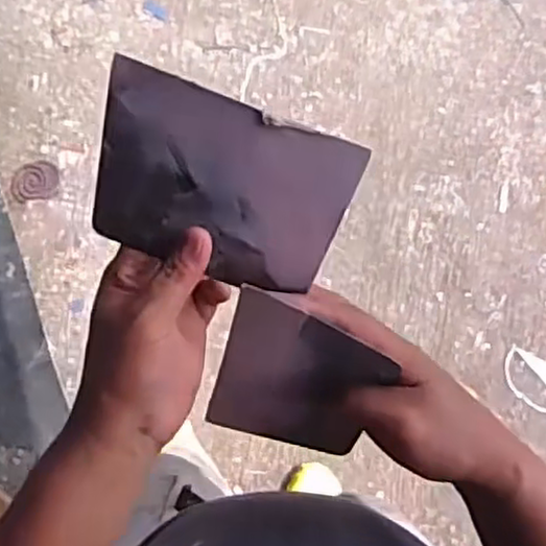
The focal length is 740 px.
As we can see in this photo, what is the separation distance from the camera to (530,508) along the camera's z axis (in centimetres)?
42.1

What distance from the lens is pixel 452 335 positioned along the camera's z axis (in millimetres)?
1610

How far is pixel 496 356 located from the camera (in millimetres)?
1605

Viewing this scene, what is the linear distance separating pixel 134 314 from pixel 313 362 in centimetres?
10.5

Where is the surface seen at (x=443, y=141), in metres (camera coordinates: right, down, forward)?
(0.379, -0.288, 1.691)

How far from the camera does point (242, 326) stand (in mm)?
427

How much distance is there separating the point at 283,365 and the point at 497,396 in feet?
4.15

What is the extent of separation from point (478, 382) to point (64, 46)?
118.7 cm

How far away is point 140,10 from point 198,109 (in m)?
1.45

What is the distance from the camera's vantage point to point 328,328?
407 millimetres

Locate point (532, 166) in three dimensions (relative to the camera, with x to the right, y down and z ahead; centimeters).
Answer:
(58.1, -23.3, 169.2)

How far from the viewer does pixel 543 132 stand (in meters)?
1.71

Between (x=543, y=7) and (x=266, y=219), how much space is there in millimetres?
1613

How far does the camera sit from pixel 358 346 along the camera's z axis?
0.41m

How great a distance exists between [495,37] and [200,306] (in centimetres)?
149.5

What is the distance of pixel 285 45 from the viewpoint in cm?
170.5

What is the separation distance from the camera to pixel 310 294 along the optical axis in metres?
0.42

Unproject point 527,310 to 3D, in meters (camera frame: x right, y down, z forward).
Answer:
(0.557, 0.086, 1.624)
